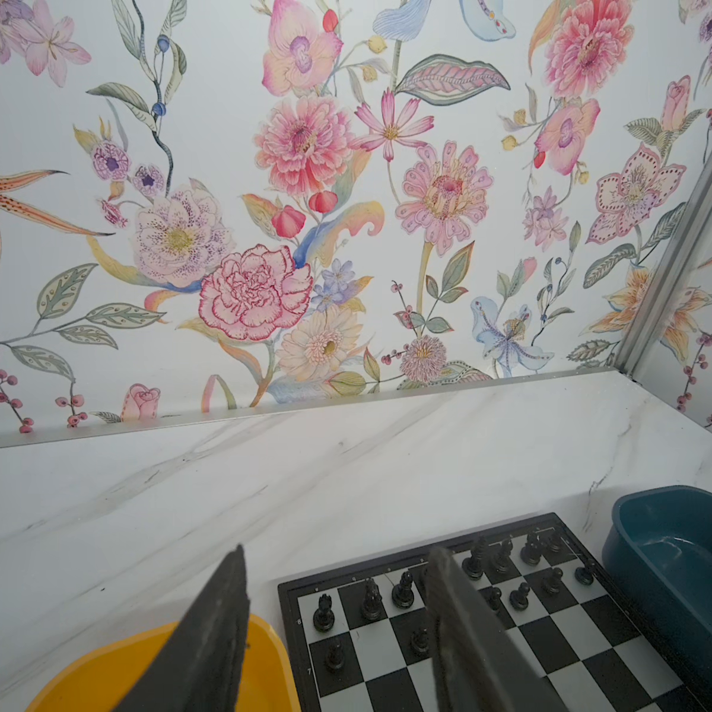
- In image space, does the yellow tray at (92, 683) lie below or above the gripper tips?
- below
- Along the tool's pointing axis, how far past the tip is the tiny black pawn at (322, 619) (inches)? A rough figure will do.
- about 6 in
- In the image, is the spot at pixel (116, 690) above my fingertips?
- no
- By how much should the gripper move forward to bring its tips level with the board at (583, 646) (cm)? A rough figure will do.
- about 13 cm
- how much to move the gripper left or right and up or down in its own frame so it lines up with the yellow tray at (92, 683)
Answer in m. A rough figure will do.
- left: 0.16 m, down: 0.22 m
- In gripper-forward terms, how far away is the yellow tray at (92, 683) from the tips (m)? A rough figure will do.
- about 0.08 m
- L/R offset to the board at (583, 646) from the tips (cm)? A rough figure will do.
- right: 21 cm
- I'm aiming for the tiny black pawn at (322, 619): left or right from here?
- left
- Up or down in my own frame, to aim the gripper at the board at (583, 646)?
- down
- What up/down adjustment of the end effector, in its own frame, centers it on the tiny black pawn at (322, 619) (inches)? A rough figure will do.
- down: 10 in
